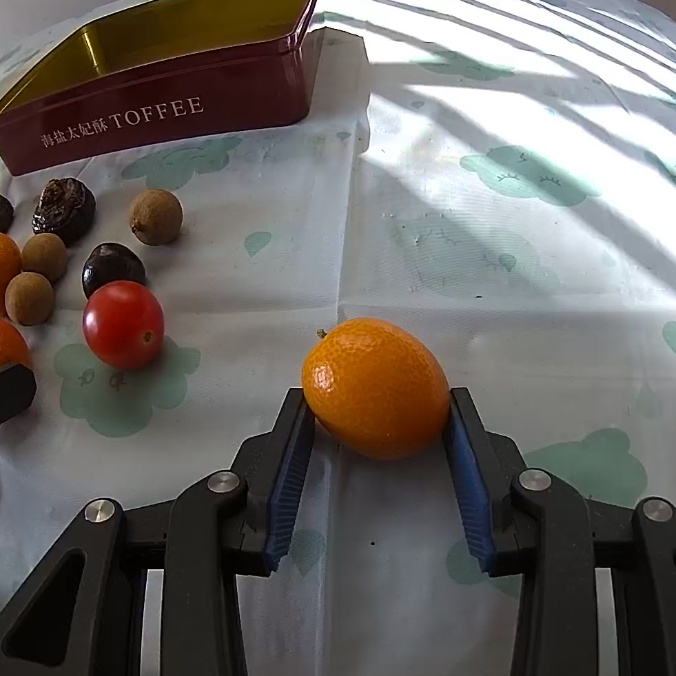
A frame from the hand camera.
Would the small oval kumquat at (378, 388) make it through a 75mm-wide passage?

Yes

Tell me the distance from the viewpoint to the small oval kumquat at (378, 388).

The depth is 102mm.

